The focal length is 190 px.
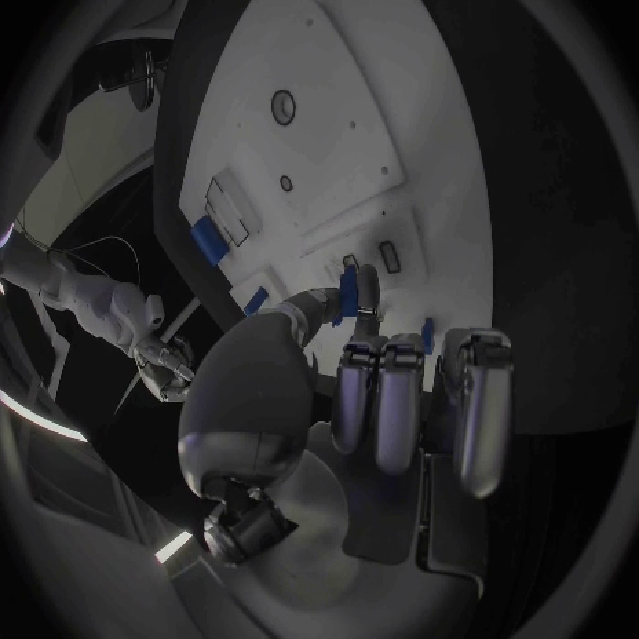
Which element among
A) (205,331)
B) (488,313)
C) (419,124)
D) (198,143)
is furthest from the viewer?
(205,331)

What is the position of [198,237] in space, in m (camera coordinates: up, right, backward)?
(0.094, -0.173, -0.228)

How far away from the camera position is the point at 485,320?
127 millimetres

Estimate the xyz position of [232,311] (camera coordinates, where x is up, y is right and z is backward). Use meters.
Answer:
(0.015, -0.223, -0.451)

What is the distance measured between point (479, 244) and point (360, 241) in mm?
93

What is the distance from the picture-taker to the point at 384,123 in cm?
8.5

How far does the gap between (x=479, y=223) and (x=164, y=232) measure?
0.62 meters

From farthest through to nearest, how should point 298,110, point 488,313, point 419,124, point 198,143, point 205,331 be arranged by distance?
point 205,331 > point 198,143 > point 488,313 > point 298,110 > point 419,124

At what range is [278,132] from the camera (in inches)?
4.59

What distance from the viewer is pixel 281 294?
0.25m

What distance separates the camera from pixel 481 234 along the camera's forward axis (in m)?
0.10

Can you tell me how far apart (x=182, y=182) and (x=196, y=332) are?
1.19 m

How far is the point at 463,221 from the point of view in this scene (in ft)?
0.32

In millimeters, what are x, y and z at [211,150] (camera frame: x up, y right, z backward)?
(154, -125, -161)

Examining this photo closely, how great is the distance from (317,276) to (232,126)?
152mm

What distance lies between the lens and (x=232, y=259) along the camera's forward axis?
28.1 cm

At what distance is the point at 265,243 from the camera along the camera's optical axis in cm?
21.9

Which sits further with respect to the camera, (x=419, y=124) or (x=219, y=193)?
(x=219, y=193)

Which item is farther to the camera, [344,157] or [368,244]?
[368,244]

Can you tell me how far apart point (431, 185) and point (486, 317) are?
0.345 feet

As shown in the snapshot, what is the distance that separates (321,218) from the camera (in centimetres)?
15.0

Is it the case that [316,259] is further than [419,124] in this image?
Yes

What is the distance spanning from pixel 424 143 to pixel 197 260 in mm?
457
